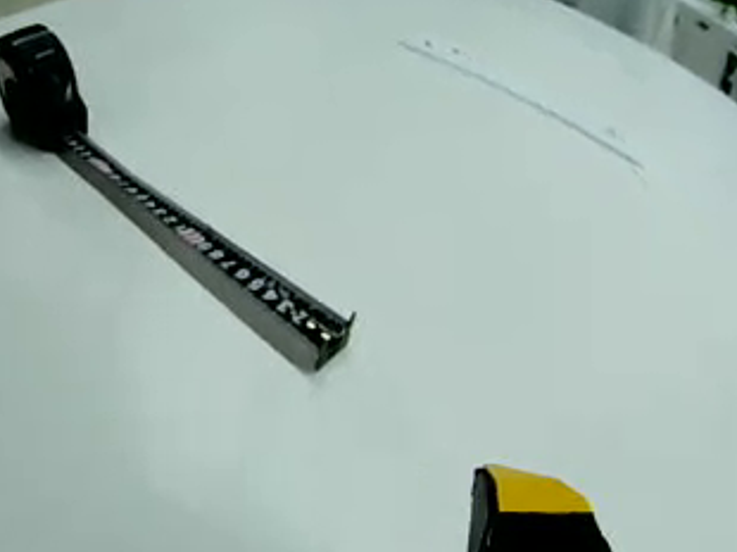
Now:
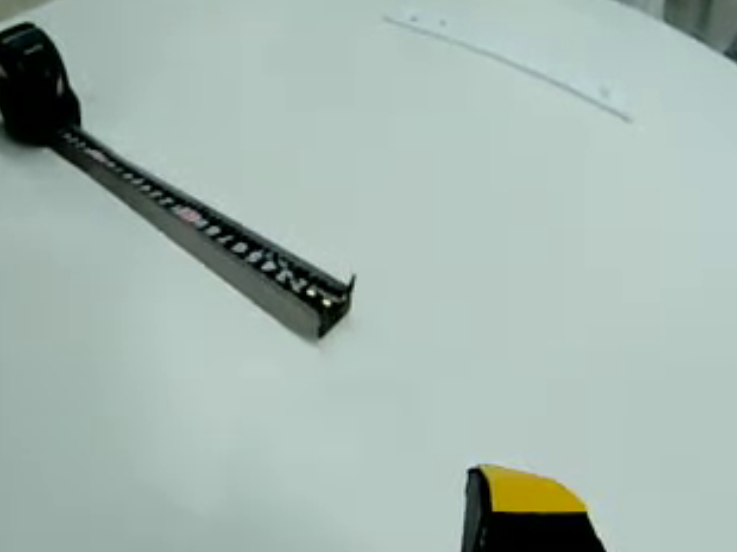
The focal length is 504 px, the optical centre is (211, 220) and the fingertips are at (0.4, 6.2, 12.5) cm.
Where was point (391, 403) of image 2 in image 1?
[382, 438]
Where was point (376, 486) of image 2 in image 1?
[364, 518]
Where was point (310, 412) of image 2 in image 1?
[303, 444]
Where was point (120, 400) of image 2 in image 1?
[115, 419]
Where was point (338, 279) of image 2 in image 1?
[338, 314]
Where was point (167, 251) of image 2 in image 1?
[168, 269]
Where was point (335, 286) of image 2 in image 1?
[335, 320]
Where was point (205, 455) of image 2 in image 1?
[198, 479]
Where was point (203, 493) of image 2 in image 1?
[193, 515]
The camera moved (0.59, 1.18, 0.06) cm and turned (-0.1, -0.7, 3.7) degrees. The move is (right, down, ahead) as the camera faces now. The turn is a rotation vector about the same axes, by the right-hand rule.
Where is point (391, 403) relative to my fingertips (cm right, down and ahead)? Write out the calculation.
Match in image 1: (382, 438)
Lens distortion: too large to triangulate
Estimated depth ≈ 18.7 cm
Right of the camera ≈ 7.3 cm
Down from the camera ≈ 7.4 cm
Offset = (right, down, depth) - fingertips = (7.3, 7.4, 18.7) - (0.4, 6.2, 12.5) = (6.9, 1.2, 6.2) cm
Would closing now pinch that exact spot? no
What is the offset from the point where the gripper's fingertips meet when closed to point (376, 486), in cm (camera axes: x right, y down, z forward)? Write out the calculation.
Match in image 1: (364, 518)
Lens distortion: too large to triangulate
Estimated depth ≈ 16.2 cm
Right of the camera ≈ 6.1 cm
Down from the camera ≈ 9.9 cm
Offset = (right, down, depth) - fingertips = (6.1, 9.9, 16.2) - (0.4, 6.2, 12.5) = (5.7, 3.7, 3.7) cm
Would closing now pinch that exact spot? no
